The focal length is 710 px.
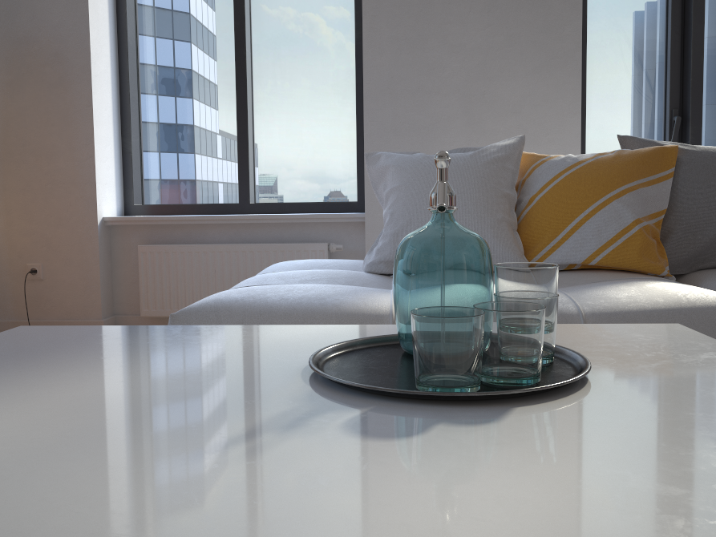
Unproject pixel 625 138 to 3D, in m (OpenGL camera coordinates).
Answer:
(0.89, 0.43, -2.37)

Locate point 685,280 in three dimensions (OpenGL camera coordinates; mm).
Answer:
(964, -36, -2101)

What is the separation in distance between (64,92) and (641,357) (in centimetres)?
320

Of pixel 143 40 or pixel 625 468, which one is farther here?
pixel 143 40

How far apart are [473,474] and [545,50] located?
10.1 feet

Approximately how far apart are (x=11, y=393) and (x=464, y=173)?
1.66 meters

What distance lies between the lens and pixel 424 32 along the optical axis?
129 inches

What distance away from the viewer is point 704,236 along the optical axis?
2121mm

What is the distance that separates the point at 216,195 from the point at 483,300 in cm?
315

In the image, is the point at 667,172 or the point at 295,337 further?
the point at 667,172

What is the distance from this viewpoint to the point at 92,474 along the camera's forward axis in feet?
1.73

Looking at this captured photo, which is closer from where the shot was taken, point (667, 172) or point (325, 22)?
point (667, 172)

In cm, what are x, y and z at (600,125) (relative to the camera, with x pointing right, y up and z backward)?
(126, 75, -372)

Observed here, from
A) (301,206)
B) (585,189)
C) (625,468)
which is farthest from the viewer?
(301,206)

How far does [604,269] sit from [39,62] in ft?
9.12

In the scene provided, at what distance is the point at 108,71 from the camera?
358 cm

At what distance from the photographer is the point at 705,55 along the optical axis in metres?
3.66

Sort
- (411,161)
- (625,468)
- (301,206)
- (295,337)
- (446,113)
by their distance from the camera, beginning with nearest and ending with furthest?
1. (625,468)
2. (295,337)
3. (411,161)
4. (446,113)
5. (301,206)

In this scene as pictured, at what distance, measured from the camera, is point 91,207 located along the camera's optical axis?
11.3ft

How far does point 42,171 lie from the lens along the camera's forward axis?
3.43m

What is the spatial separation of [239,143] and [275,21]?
0.69m

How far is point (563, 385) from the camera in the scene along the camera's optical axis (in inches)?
29.3

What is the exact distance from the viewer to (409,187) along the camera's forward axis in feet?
7.33
